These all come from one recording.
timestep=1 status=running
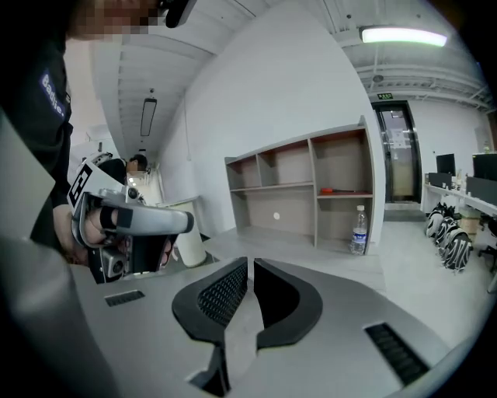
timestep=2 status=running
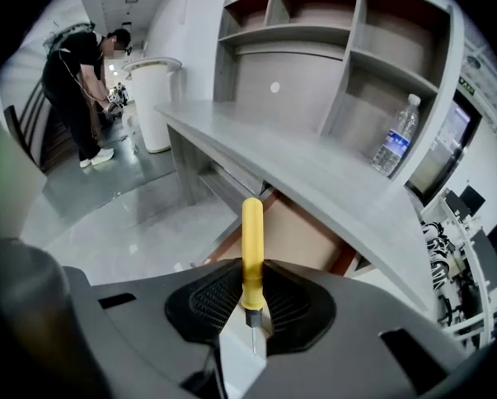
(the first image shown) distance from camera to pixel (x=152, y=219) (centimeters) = 8.9
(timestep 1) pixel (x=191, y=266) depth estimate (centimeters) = 111.2
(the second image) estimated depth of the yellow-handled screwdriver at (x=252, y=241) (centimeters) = 10.3
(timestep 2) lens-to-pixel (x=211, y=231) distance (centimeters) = 86.7
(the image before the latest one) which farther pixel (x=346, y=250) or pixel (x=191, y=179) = pixel (x=191, y=179)
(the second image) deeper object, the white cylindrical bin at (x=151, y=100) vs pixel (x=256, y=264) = white cylindrical bin at (x=151, y=100)
